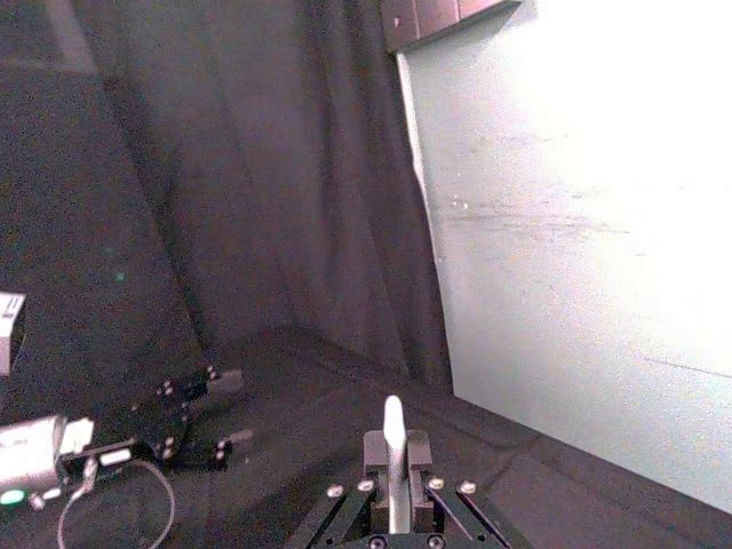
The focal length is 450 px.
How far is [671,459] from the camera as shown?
67.9 cm

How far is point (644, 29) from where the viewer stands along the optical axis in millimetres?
542

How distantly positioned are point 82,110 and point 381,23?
523 mm

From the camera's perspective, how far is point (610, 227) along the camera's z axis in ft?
2.121

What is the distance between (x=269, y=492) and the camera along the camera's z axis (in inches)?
18.03

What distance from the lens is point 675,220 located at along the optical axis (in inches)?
22.80

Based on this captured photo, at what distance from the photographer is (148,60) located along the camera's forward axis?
2.351ft

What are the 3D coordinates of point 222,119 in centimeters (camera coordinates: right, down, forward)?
(-25.0, -27.3, 78.5)

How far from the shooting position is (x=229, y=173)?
813 mm

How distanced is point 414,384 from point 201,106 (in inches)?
22.84

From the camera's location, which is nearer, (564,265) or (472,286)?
(564,265)

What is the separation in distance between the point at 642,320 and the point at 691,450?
8.00 inches

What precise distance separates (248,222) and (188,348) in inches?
10.35

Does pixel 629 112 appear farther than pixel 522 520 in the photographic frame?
Yes

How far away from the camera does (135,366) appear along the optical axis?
796 millimetres

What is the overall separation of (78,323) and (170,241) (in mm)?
198

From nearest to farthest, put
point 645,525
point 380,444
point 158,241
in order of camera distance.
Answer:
point 380,444
point 645,525
point 158,241

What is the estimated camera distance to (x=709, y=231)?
55.3 centimetres

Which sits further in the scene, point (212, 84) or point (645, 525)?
point (212, 84)

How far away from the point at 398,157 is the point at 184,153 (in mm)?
388

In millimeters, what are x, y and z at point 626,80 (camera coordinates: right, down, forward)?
(335, -250, 574)

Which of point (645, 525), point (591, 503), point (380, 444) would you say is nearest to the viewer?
point (380, 444)

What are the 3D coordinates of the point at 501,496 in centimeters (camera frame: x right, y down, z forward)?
(12.1, 19.7, 39.7)
